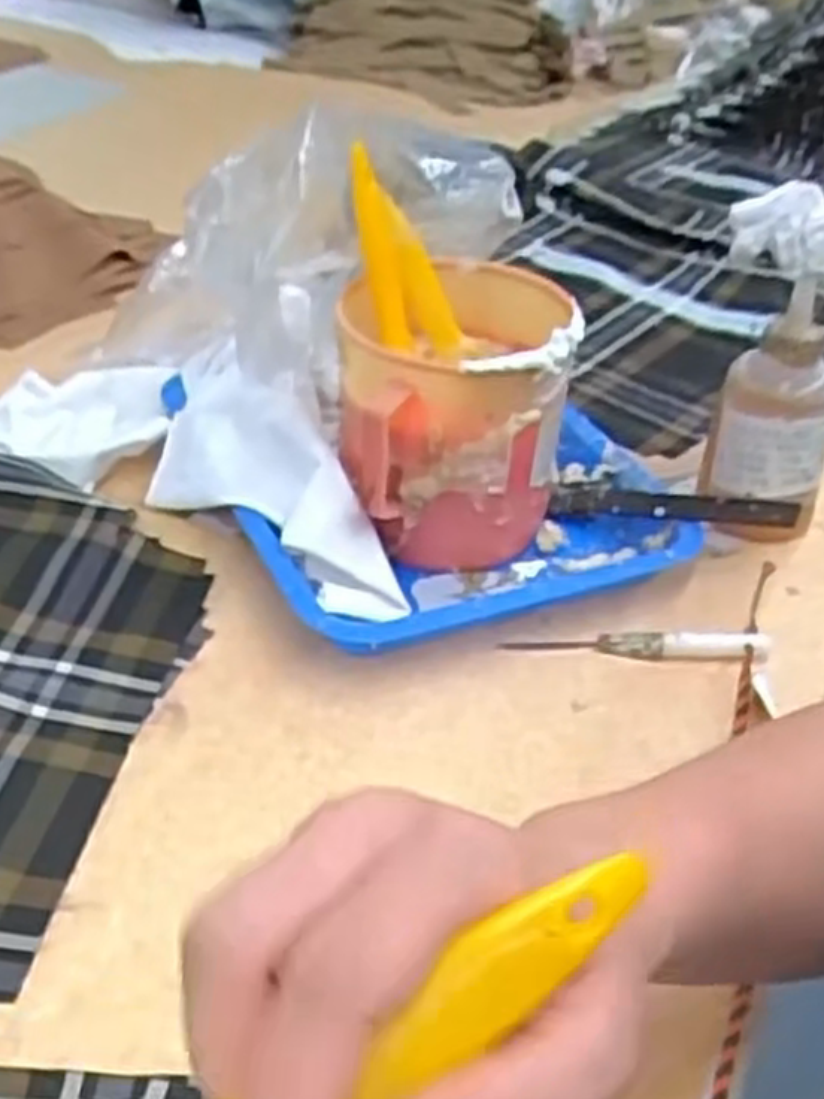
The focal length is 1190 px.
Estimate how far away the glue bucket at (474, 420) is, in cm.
60.9
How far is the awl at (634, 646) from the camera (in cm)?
57.0
